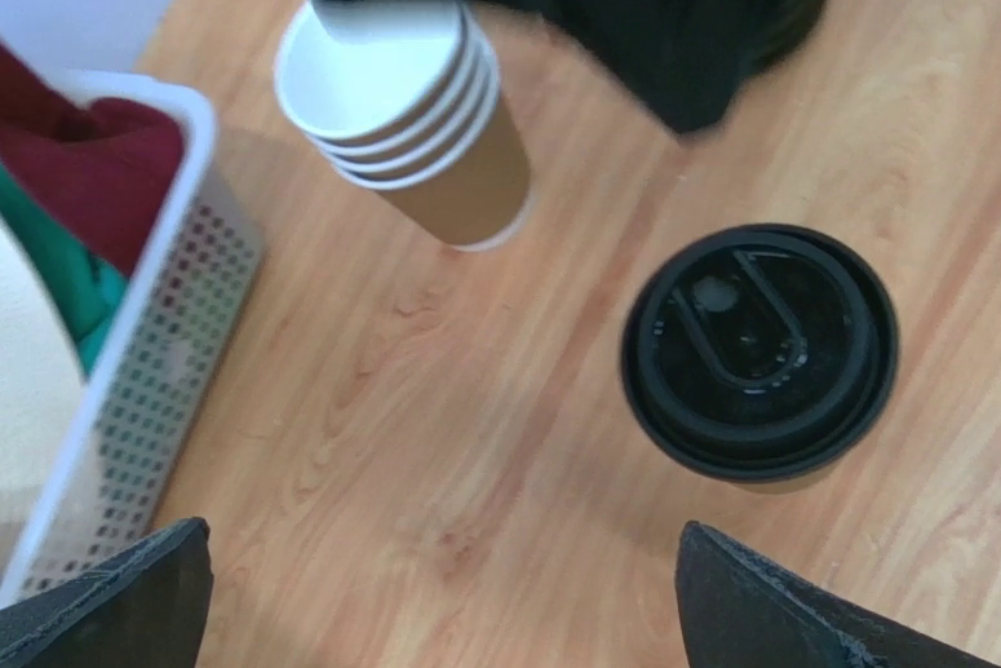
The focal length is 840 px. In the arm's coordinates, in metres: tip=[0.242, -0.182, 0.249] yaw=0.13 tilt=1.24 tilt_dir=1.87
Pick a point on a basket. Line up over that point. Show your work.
Basket: at (141, 386)
Where the gripper would land: (698, 655)
Gap right in the picture ≈ -0.259 m
Gap up in the picture ≈ 0.137 m
Picture right, in the arm's axes = (cos(yaw), sin(yaw)) = (cos(0.13), sin(0.13)) = (0.992, 0.130)
Picture up, in the arm's axes = (-sin(yaw), cos(yaw)) = (-0.130, 0.992)
Move = gap right × picture right + gap up × picture up = -0.259 × (0.992, 0.130) + 0.137 × (-0.130, 0.992) = (-0.275, 0.102) m
New position = tip + move = (0.242, -0.182) + (-0.275, 0.102) = (-0.033, -0.080) m
Distance to move = √((-0.275)² + 0.102²) = 0.293 m
Lined up before moving (within 0.02 m)? 0.293 ≥ 0.02, so no
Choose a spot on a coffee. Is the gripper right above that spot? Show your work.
Coffee: at (758, 353)
Where the gripper would land: (698, 655)
Gap right in the picture ≈ 0.046 m
Gap up in the picture ≈ 0.085 m
Picture right, in the arm's axes = (cos(yaw), sin(yaw)) = (cos(0.13), sin(0.13)) = (0.992, 0.130)
Picture up, in the arm's axes = (-sin(yaw), cos(yaw)) = (-0.130, 0.992)
Move = gap right × picture right + gap up × picture up = 0.046 × (0.992, 0.130) + 0.085 × (-0.130, 0.992) = (0.035, 0.090) m
New position = tip + move = (0.242, -0.182) + (0.035, 0.090) = (0.277, -0.092) m
Distance to move = √(0.035² + 0.090²) = 0.097 m
Lined up (within 0.02 m)? 0.097 ≥ 0.02, so no
